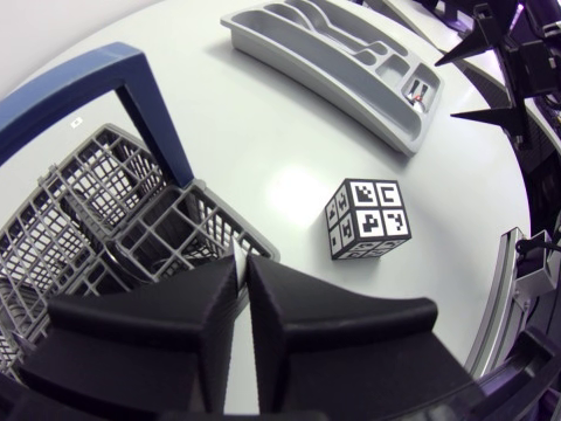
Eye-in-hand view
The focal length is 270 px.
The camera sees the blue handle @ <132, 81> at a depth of 0.064m.
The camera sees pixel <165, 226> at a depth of 0.137m.
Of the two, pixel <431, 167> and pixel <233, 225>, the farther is pixel <431, 167>.
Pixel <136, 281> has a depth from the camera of 0.116m.
